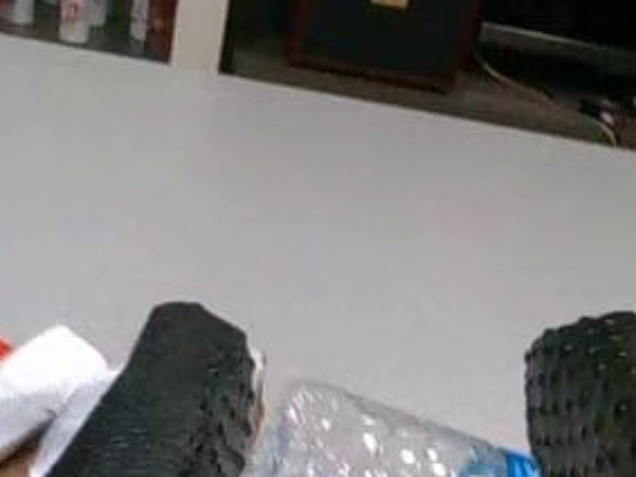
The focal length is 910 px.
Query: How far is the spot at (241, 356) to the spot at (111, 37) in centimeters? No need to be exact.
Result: Around 114 cm
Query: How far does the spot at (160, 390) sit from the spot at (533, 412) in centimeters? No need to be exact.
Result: Around 5 cm
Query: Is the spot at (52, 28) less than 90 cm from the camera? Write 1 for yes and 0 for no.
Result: 0
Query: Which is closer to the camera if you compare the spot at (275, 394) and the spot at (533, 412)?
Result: The spot at (533, 412)
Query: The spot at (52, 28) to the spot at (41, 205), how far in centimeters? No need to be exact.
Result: Around 79 cm
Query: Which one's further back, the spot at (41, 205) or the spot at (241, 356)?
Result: The spot at (41, 205)
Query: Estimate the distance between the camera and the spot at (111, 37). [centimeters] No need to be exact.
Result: Around 117 cm
